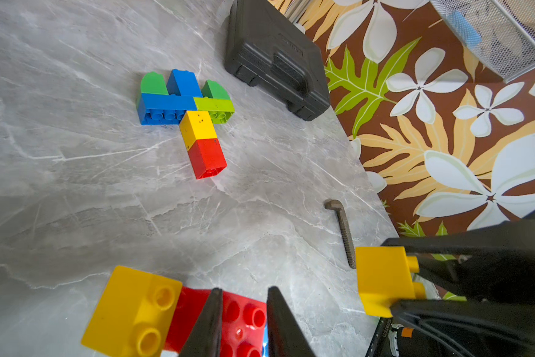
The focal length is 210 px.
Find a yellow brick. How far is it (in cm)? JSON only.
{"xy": [127, 328], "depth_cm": 8.9}
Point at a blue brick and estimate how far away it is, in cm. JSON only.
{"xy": [183, 83], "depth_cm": 27.1}
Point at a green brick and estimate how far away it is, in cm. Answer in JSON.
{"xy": [219, 108], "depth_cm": 29.4}
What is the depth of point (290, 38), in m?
0.430
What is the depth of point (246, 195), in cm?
30.9
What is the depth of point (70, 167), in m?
0.199
